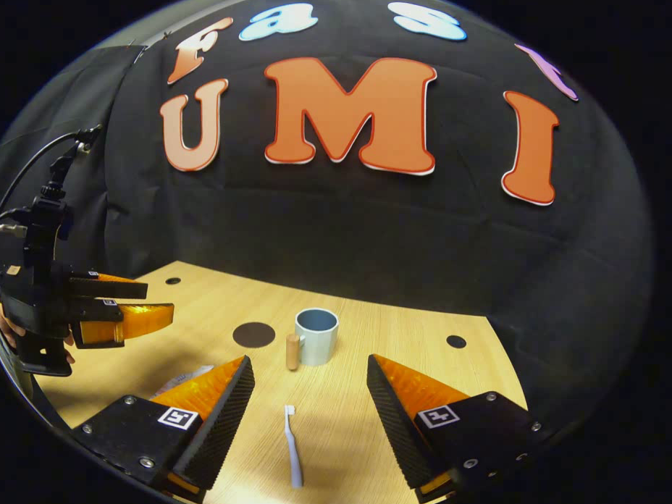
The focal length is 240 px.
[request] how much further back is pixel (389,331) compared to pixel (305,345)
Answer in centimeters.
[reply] 14.2 centimetres
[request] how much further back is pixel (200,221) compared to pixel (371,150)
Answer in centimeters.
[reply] 17.4 centimetres
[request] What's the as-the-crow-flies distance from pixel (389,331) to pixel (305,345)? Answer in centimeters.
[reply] 22.3 centimetres
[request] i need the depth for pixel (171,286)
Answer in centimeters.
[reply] 53.9 centimetres
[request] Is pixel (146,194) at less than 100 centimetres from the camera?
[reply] yes
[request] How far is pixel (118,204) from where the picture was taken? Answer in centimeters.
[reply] 48.2 centimetres
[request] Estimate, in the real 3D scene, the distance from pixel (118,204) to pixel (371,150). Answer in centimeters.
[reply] 75.7 centimetres
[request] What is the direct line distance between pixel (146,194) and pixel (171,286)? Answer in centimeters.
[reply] 34.7 centimetres
